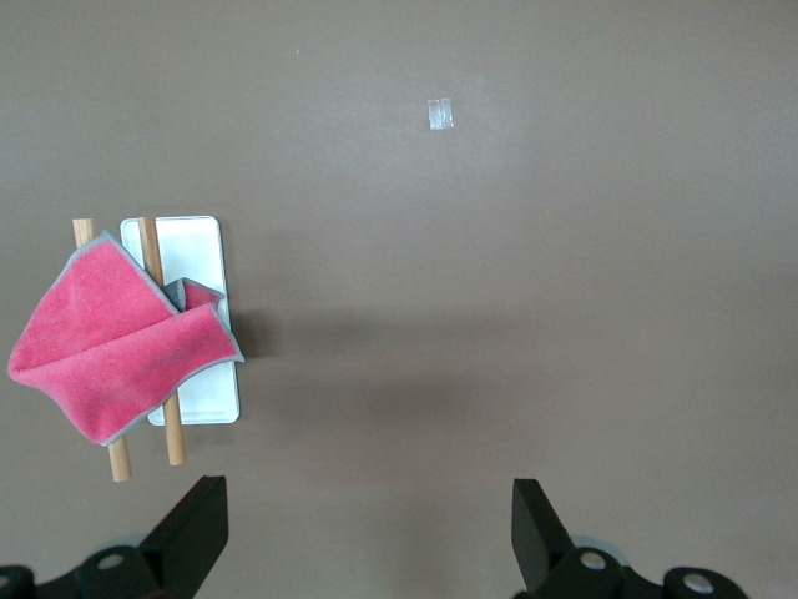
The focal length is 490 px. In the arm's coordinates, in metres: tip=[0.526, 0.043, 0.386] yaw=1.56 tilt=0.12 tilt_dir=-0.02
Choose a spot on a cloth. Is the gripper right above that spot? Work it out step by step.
Cloth: pixel (106, 346)
Where the gripper would land: (394, 286)
Error right in the picture: about -0.241 m
Error up in the picture: about -0.021 m
Picture right, in the arm's axes = (cos(yaw), sin(yaw)) = (cos(1.56), sin(1.56)) = (0.011, 1.000)
Picture up, in the arm's axes = (-sin(yaw), cos(yaw)) = (-1.000, 0.011)
Move = error right * picture right + error up * picture up = -0.241 * (0.011, 1.000) + (-0.021) * (-1.000, 0.011) = (0.018, -0.241) m
New position = tip + move = (0.526, 0.043) + (0.018, -0.241) = (0.544, -0.198) m
Distance to move = sqrt(0.018^2 + (-0.241)^2) = 0.242 m
Lined up (within 0.02 m)? 0.242 >= 0.02, so no
